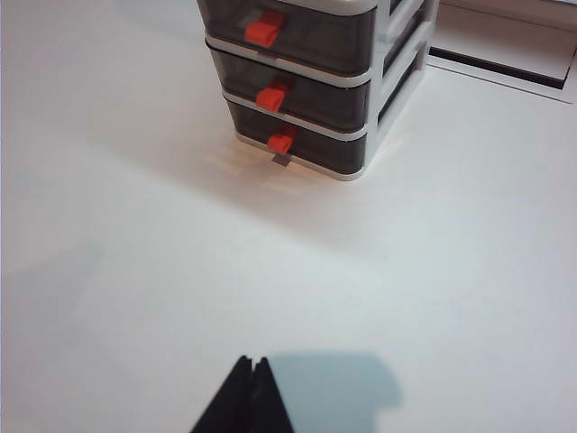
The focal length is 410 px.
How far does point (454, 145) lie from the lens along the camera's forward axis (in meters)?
0.357

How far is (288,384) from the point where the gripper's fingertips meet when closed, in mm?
182

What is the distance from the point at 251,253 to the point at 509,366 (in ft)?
0.621

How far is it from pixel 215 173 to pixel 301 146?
0.268ft

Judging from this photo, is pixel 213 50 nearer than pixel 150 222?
Yes

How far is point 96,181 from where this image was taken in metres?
0.372

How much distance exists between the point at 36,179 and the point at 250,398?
37.5 centimetres

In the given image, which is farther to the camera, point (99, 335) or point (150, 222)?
point (150, 222)

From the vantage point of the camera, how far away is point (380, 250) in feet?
1.013

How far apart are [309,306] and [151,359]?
114 mm

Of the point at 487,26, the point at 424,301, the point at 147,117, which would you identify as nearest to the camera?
the point at 424,301

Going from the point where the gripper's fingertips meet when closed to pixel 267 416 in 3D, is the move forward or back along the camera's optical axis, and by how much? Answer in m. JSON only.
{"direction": "back", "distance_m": 0.017}

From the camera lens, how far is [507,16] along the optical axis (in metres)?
0.449

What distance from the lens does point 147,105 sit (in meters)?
0.423

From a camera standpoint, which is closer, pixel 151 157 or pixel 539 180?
pixel 539 180

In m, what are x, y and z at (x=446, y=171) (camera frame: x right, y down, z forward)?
(0.128, -0.036, 0.343)

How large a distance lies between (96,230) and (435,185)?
28.3 cm

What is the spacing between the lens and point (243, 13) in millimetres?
264

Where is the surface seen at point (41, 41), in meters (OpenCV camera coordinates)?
(-0.311, -0.215, 0.506)

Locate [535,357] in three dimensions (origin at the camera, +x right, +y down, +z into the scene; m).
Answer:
(0.152, 0.089, 0.258)

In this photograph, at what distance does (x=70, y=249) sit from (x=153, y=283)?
0.271 feet

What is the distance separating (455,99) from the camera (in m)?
0.387

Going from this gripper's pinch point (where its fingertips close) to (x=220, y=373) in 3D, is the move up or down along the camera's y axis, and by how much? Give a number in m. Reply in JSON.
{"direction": "down", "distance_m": 0.067}

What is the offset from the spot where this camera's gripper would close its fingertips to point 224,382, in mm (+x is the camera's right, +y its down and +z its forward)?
(-36, 71, 170)

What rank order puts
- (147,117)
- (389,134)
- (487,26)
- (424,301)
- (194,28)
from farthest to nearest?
(194,28) > (487,26) > (147,117) > (389,134) > (424,301)

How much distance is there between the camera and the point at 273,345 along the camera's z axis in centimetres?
27.7

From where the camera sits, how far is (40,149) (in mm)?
401
